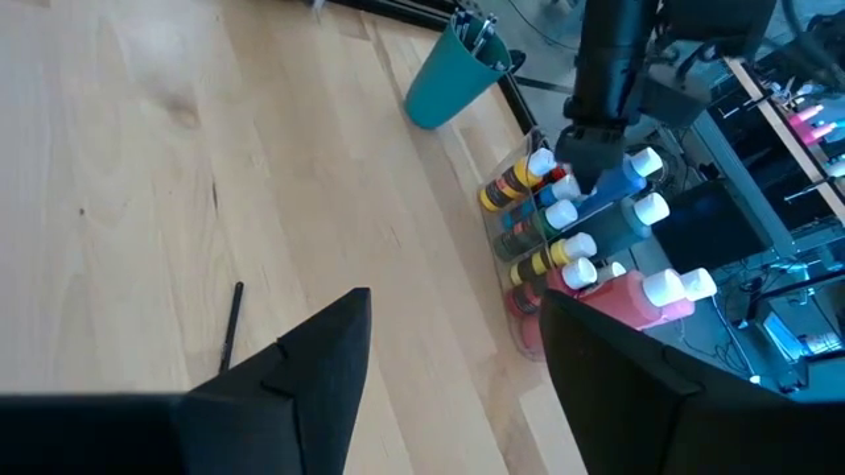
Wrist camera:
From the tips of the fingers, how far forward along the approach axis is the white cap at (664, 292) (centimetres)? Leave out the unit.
23.3
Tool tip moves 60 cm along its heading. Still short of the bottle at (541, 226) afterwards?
no
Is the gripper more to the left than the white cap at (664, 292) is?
yes
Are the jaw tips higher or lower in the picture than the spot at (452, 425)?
higher
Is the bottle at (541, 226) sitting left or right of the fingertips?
right
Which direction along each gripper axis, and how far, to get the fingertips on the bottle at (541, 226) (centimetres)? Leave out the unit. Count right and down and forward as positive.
11.8, 9.6, 33.5
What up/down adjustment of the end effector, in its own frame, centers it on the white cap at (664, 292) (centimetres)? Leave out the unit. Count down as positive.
12.1
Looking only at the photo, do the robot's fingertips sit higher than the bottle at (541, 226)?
no
